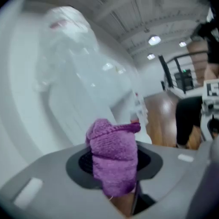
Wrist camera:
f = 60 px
What's the camera depth reading for the cloth seen at (x=113, y=161)?
(1) 64 millimetres
(2) 45 millimetres
Answer:
1
How far is the spot at (x=77, y=148) from the spot at (x=126, y=165)?
(1) 131 millimetres
(2) 64 millimetres
(3) 265 millimetres
Answer:
2
What is the range offset of the spot at (x=145, y=65) behind the spot at (x=126, y=165)?
(1) 4893 millimetres
(2) 6931 millimetres
(3) 3454 millimetres
Answer:
3
camera to the spot at (x=77, y=148) distance pls
(1) 72 millimetres
(2) 105 millimetres
Answer:
1
What's the depth of the spot at (x=123, y=150) in this frame?
(1) 37 millimetres
(2) 66 millimetres
Answer:
2
From this vantage point, how far off is the spot at (x=149, y=109)?
(1) 1673 millimetres
(2) 2835 millimetres
(3) 4807 millimetres
Answer:
1
Along the viewing direction, how far away is the spot at (x=114, y=144)?
(1) 48 millimetres
(2) 68 millimetres
Answer:
2
